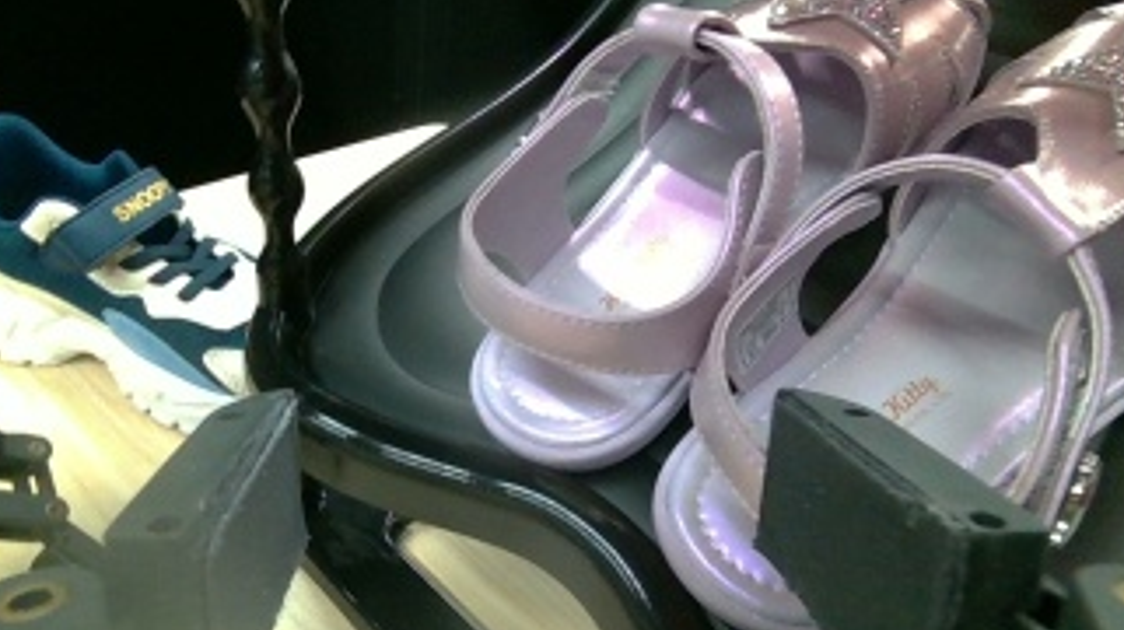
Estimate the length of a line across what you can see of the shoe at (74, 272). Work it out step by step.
Real span ~ 10.9 cm
Edge pixels: (39, 362), (122, 154)
Apparent span = sqrt((122 - 39)**2 + (362 - 154)**2) = 224 px
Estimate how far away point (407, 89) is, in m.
1.608
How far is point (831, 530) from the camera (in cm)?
8.4
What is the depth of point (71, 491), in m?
0.314
